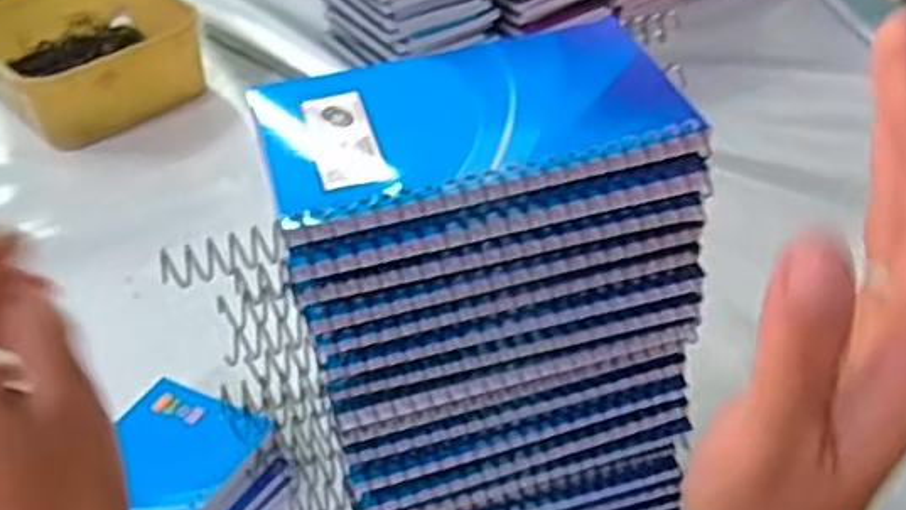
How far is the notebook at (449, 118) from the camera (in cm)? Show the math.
Opposite edges: (265, 170), (665, 74)
Physical span ≈ 13.0 cm
Span in the image = √((665 - 265)² + (170 - 74)²) = 411 px
Focal length ≈ 1000 px
Distance from the camera = focal length · physical span / span in the image = 1000 · 13.0 / 411 = 31.6 cm
